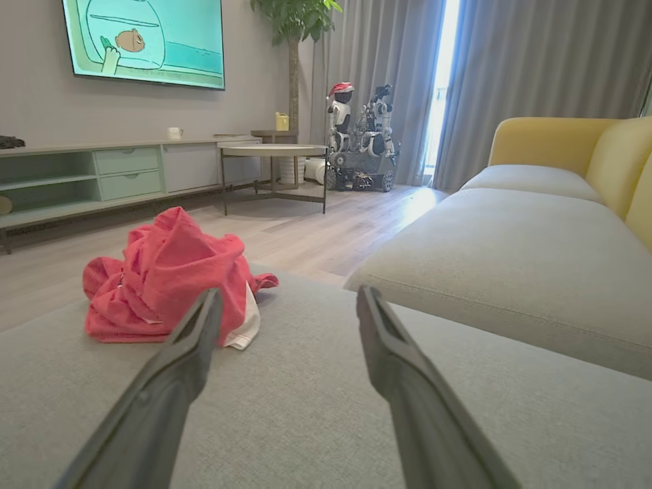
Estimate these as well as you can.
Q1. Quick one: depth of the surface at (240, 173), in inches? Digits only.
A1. 107.9

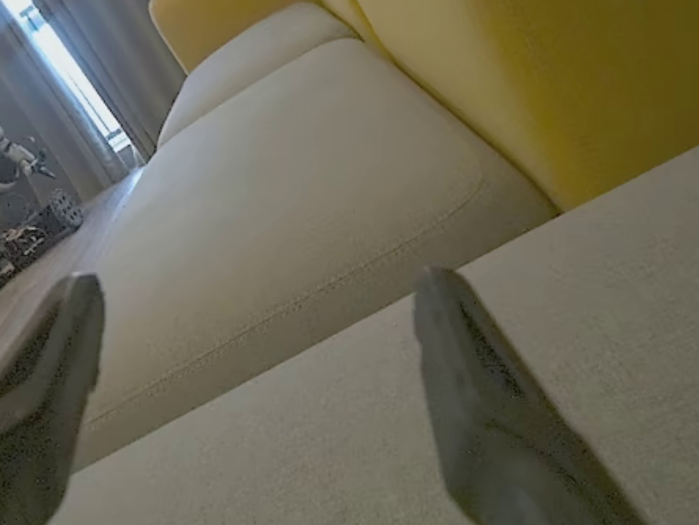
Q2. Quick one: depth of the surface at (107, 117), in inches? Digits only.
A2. 149.2

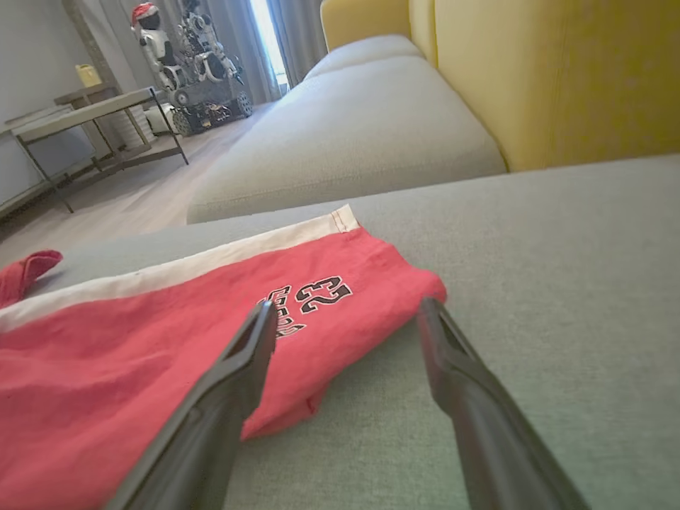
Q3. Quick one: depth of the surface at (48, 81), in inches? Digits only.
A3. 105.0

